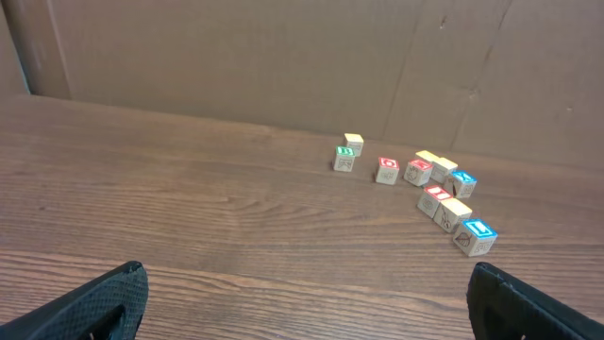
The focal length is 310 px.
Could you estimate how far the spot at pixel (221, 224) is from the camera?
35.3 centimeters

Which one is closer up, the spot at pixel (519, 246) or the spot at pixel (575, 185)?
The spot at pixel (519, 246)

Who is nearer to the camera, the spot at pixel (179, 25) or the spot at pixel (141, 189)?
The spot at pixel (141, 189)

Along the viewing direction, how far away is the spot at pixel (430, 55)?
54.3 centimeters

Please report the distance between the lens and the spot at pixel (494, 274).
8.0 centimeters

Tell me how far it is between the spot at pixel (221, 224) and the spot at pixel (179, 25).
39.0 centimeters

